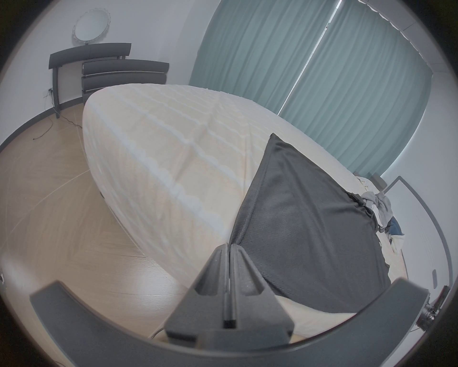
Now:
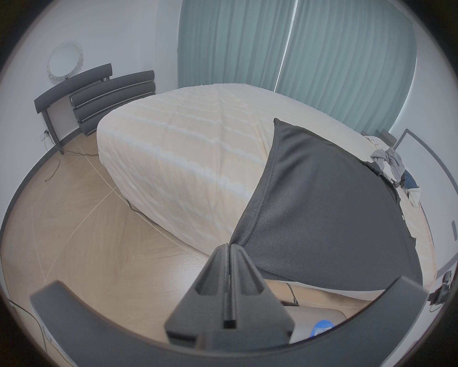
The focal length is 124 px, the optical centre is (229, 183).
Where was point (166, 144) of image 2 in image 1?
[135, 132]
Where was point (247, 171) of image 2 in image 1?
[212, 185]
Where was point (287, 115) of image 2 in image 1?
[282, 136]
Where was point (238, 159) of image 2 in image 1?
[206, 168]
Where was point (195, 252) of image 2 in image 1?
[151, 259]
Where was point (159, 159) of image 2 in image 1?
[121, 147]
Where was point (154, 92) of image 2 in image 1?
[163, 85]
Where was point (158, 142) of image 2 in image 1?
[129, 128]
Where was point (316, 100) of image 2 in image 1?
[316, 132]
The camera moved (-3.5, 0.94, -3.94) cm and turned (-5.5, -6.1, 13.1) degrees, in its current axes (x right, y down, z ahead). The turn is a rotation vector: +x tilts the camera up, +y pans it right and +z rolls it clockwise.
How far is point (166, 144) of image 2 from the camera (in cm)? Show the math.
Same point in image 1: (135, 132)
Lens distortion: too large to triangulate
Depth ≈ 21.5 cm
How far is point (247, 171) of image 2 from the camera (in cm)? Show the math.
Same point in image 1: (212, 185)
Lens distortion: small
Without the rotation = (212, 185) rotated by (5.5, 6.1, -13.1) degrees = (225, 175)
Parallax in x = 225 − 247 = -22 px
Pixels from centre = 225 − 229 = -4 px
Depth = (focal length × move right − pixels from centre × move ahead) ÷ parallax = (124 × (-3.5) − (-4) × (-3.94)) ÷ (-22) = (-434 − 15.76) ÷ (-22) = -449.76 ÷ (-22) = 20.4 cm
